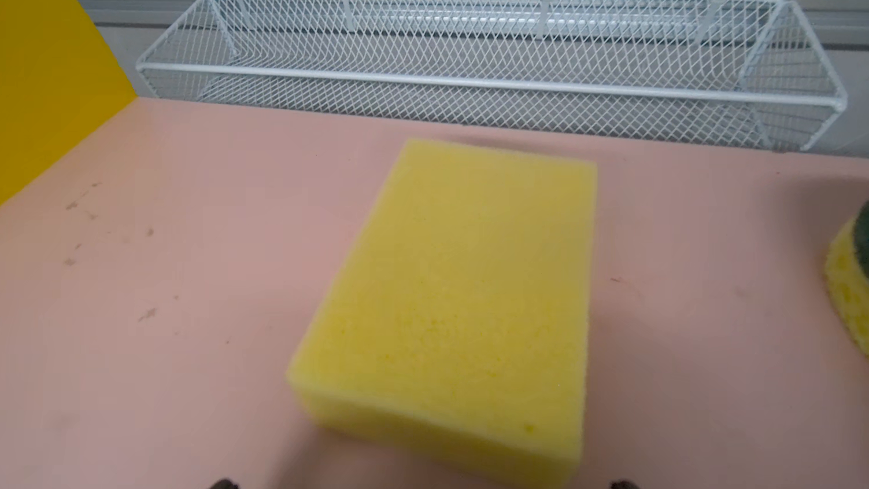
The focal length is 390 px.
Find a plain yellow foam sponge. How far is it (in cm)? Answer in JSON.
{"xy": [454, 314], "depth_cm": 9.9}
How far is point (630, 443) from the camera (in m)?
0.107
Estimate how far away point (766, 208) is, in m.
0.156
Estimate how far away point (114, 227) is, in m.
0.167
